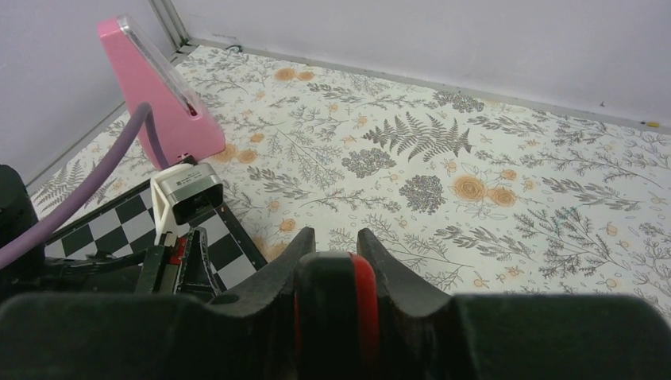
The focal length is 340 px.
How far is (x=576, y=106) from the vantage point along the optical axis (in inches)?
20.49

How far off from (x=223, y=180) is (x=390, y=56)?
349 mm

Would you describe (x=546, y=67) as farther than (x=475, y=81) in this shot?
No

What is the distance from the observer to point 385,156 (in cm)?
49.0

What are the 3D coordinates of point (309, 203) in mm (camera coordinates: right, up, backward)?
(-34, -18, -455)

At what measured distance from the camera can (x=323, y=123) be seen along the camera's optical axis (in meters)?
0.545

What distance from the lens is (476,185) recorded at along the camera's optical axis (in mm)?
443

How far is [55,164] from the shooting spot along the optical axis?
0.566 m

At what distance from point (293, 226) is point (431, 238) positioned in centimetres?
17.1

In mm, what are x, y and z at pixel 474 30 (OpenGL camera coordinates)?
(203, 232, -498)

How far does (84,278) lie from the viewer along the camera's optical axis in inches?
8.52

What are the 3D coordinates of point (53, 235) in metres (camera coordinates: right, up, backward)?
(-0.367, -0.059, -0.444)

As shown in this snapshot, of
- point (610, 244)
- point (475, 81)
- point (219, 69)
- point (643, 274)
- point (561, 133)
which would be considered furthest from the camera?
point (219, 69)

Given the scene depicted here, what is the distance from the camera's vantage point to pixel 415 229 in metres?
0.416

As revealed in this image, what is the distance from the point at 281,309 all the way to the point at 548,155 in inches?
19.51

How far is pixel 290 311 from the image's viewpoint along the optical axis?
8.0cm

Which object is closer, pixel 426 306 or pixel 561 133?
pixel 426 306

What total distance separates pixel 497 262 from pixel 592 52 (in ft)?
1.045

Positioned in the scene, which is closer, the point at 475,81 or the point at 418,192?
the point at 418,192

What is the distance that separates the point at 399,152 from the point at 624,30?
0.310 m

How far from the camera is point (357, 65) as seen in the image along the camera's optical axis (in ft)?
2.078

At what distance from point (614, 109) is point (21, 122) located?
0.944m

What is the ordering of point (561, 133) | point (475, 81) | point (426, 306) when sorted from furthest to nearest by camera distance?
point (475, 81) > point (561, 133) > point (426, 306)
